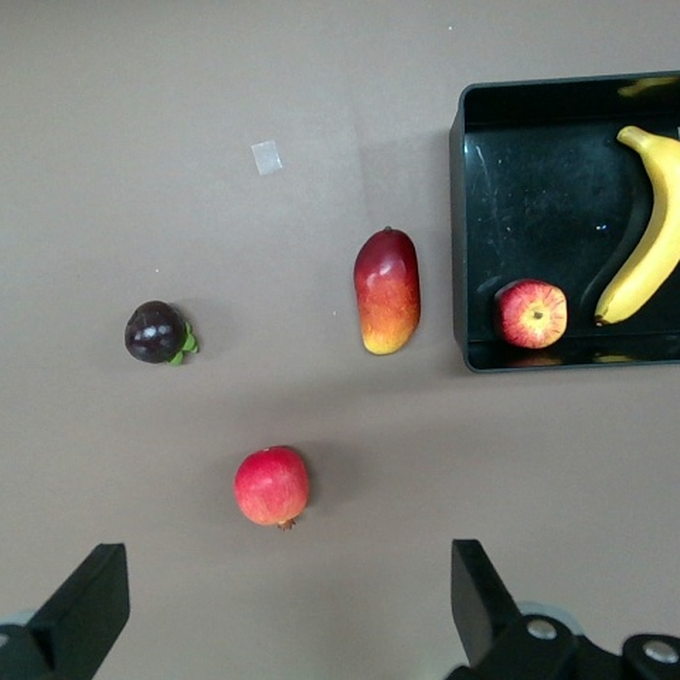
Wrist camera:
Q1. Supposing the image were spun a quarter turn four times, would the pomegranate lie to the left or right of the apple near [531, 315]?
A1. Left.

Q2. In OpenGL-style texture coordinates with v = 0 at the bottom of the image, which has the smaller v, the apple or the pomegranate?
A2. The pomegranate.

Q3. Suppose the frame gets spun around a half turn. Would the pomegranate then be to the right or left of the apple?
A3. Right.

